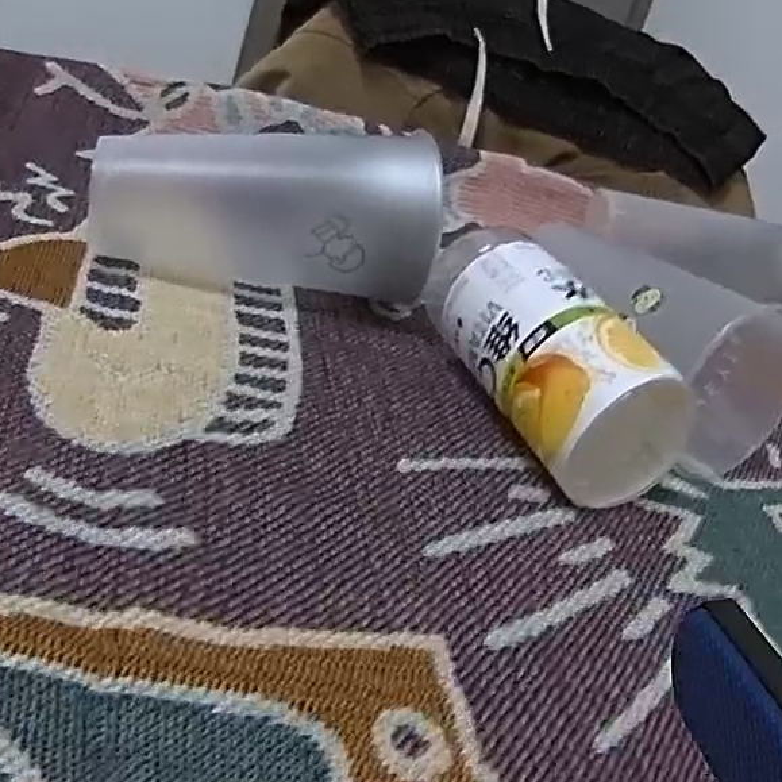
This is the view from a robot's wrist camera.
Measured along its longest side, the frosted tumbler at (287, 212) is about 153 mm.
The frosted tumbler at (287, 212) has a depth from the camera of 357 mm.
Side to side, the width of the frosted tumbler at (287, 212) is about 67 mm.
The camera's distance to the cup at (736, 353) comes out to 322 mm.
